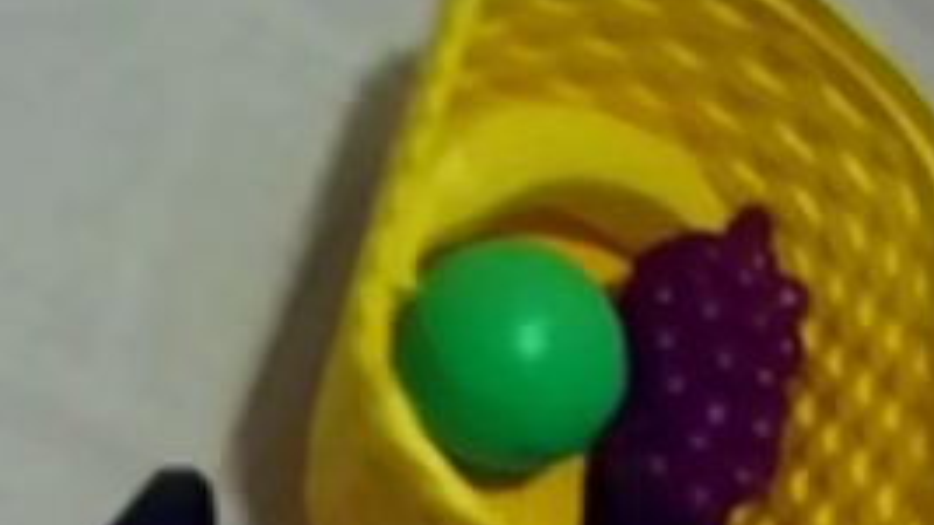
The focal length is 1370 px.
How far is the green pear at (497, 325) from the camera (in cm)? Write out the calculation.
Physical size ≈ 6.2 cm
Edge pixels: (460, 250), (564, 460)
Size in the image = sqrt((564 - 460)^2 + (460 - 250)^2) = 234 px
Distance = focal length * physical size / size in the image = 1370 * 6.2 / 234 = 36.3 cm
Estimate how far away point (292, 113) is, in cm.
42.5
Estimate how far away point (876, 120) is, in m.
0.413
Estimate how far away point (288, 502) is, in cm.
35.8
